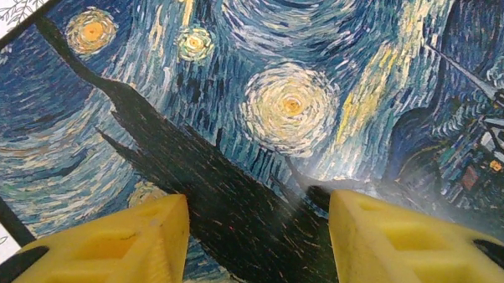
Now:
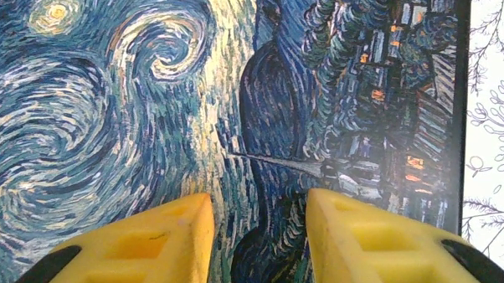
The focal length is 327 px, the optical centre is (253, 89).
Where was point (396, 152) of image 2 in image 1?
out of view
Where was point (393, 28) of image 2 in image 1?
out of view
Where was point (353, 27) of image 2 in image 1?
out of view
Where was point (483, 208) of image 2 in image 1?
out of view
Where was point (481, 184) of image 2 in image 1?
out of view
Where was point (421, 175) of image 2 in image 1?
out of view
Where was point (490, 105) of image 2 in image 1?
out of view
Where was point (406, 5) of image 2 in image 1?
out of view
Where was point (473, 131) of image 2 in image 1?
out of view
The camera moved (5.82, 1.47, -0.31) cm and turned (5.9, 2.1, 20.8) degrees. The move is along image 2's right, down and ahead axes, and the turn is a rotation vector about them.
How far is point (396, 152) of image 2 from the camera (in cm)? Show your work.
Match in image 1: out of view, so can't triangulate
Depth ≈ 10.3 cm
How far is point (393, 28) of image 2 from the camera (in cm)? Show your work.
Match in image 1: out of view, so can't triangulate
Depth ≈ 11.9 cm
